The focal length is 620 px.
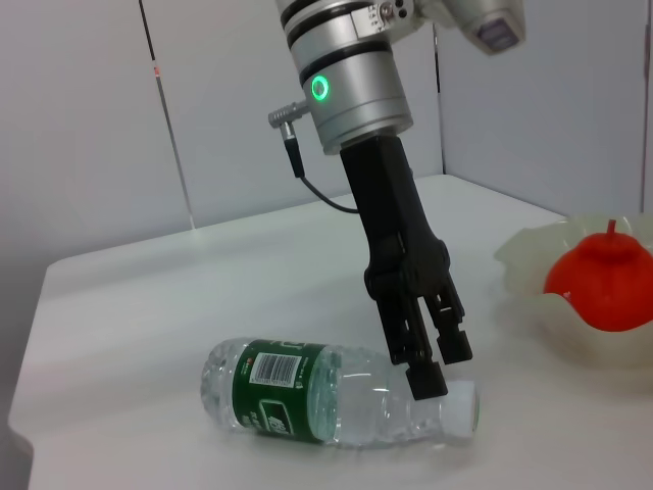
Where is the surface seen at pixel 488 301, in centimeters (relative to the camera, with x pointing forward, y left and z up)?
(56.9, -14.2, -5.0)

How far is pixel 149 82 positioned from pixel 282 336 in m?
0.455

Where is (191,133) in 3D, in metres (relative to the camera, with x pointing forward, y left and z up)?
(0.873, 0.200, 0.160)

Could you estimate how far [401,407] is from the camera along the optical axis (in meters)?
0.384

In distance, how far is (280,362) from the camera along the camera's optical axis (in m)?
0.399

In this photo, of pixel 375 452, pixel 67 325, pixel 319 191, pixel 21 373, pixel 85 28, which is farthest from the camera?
pixel 319 191

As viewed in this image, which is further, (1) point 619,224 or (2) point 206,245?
(2) point 206,245

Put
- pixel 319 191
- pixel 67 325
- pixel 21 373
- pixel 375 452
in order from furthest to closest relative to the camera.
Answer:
pixel 319 191 > pixel 67 325 > pixel 21 373 > pixel 375 452

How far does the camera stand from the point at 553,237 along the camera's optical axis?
0.558m

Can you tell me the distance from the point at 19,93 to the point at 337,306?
1.676 ft

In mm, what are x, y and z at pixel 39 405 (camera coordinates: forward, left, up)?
(505, 238, -129)

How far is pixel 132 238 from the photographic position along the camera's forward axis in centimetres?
89.6

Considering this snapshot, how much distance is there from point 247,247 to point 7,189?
1.075 ft

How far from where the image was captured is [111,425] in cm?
46.4

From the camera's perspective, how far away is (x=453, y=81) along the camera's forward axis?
91.8 cm

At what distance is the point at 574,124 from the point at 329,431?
1.577ft

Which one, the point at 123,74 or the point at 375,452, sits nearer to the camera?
the point at 375,452

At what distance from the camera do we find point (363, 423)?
1.264 ft

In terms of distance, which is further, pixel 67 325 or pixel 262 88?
pixel 262 88

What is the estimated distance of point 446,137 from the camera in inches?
38.72

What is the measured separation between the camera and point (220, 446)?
422 millimetres

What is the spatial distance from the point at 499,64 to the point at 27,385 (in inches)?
25.54

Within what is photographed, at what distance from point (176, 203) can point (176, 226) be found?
34mm
